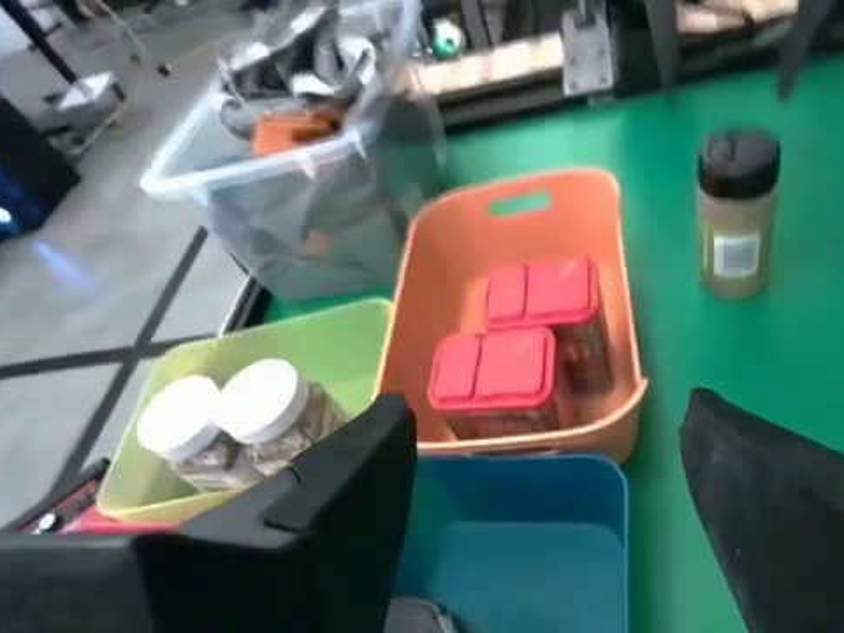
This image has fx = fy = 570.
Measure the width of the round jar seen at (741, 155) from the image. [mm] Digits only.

42

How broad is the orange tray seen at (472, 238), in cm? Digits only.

16.3

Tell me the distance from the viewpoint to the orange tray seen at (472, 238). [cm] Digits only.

44.9

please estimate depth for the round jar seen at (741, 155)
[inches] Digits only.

12.4

